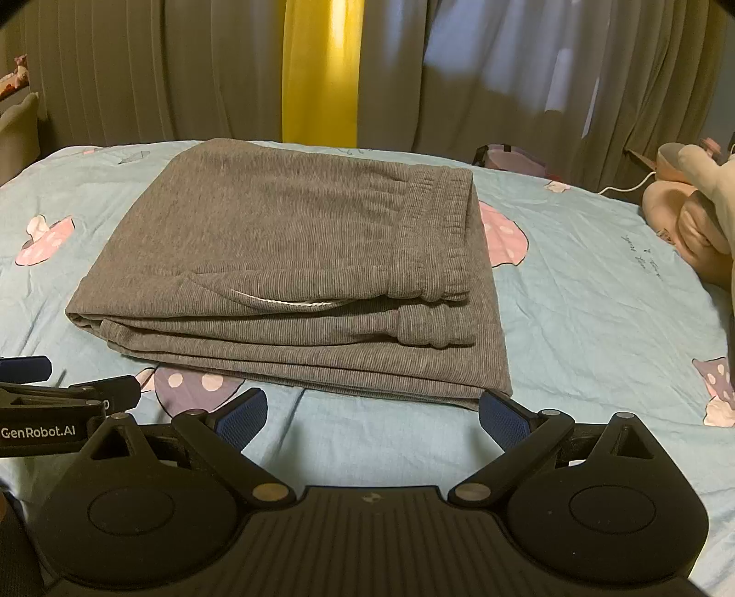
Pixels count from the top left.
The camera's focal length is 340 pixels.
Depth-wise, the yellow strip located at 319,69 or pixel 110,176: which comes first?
pixel 110,176
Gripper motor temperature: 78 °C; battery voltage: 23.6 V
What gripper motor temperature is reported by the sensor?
78 °C
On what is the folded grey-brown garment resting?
On a light blue patterned sheet.
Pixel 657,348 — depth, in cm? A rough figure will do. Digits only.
23
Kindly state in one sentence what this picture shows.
The picture shows a black two-jawed gripper in front of a neatly folded piece of ribbed cloth on a bed-like surface with curtains behind it.
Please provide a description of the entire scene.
A folded grey-brown ribbed fabric item lies on a light blue sheet decorated with pink and purple spotted shapes. Dark curtains hang in the background with a bright yellow vertical section between them, and a beige object is partly visible at the right edge. Black gripper jaws extend into the view from the bottom, and a device labelled GenRobot.AI appears at the left.
